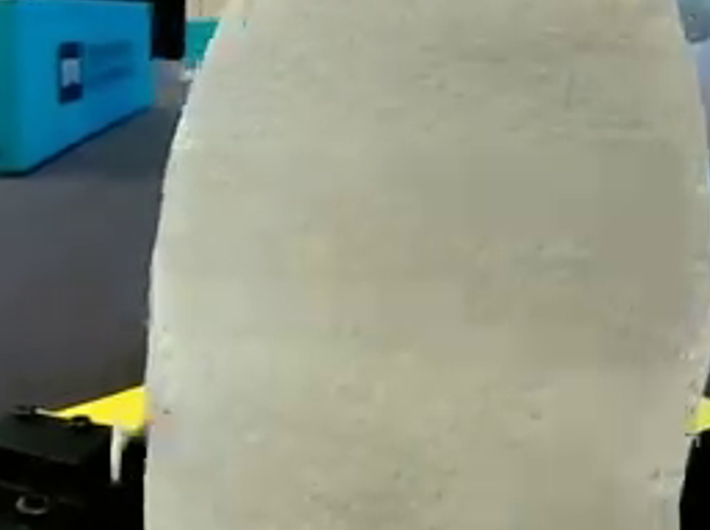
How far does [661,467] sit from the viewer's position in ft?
0.16

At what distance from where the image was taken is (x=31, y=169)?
42.3 centimetres

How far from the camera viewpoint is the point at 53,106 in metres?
0.45

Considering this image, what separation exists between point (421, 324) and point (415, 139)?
0.056 ft

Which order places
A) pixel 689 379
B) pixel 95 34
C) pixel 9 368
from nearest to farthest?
1. pixel 689 379
2. pixel 9 368
3. pixel 95 34

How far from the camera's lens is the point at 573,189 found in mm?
51

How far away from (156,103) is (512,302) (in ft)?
2.58

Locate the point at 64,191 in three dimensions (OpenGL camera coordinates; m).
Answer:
(-0.209, 0.044, -0.382)

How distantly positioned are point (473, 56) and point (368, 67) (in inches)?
0.40

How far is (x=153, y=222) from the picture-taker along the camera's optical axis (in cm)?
33.9

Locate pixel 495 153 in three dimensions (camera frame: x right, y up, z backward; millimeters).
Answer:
(13, 10, -52)

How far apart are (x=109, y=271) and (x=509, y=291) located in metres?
0.26

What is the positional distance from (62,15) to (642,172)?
1.741 ft

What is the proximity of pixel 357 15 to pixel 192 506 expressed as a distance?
2.10 inches

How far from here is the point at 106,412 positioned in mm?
90

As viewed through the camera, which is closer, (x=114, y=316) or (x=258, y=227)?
(x=258, y=227)

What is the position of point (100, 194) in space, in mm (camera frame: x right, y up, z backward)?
(-178, 43, -379)

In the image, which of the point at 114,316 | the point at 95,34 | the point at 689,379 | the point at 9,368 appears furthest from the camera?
the point at 95,34

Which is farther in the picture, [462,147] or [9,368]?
[9,368]

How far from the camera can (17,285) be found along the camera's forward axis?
24.8 centimetres

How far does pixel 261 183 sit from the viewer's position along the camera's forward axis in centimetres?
5.6

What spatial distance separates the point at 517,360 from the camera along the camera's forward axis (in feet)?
0.17
